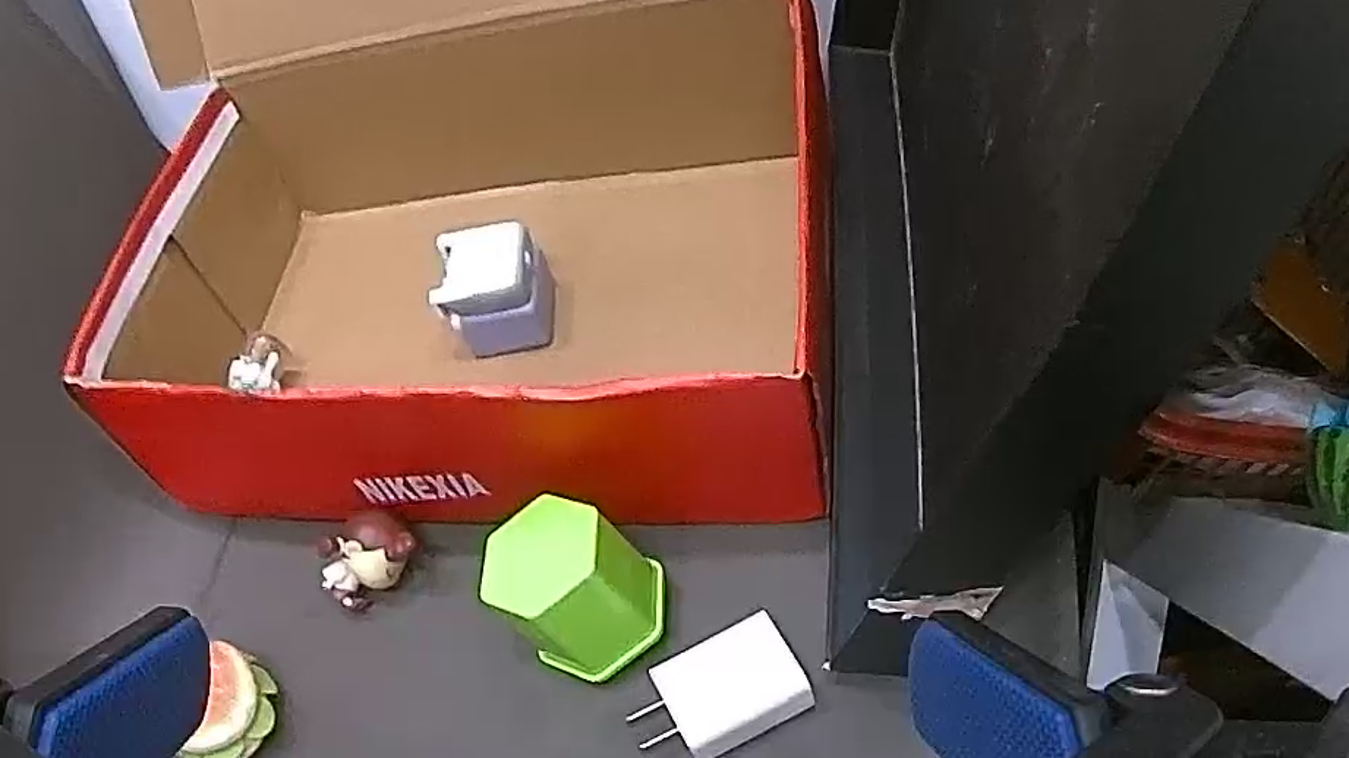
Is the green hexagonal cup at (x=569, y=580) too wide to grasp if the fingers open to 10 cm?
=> no
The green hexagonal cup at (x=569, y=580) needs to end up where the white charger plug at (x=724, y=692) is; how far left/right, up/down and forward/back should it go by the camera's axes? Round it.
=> 5 cm to the right, then 4 cm down, then 1 cm back
